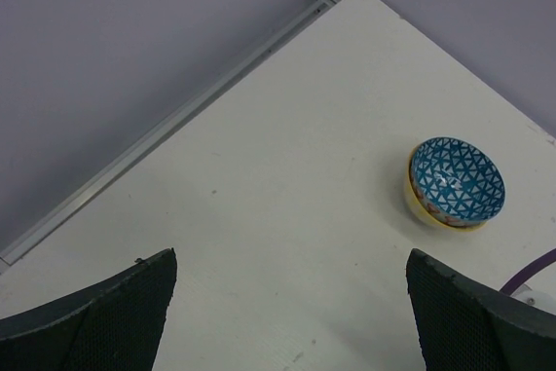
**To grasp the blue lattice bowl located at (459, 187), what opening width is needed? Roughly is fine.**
12 cm

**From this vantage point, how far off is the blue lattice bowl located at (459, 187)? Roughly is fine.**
49 cm

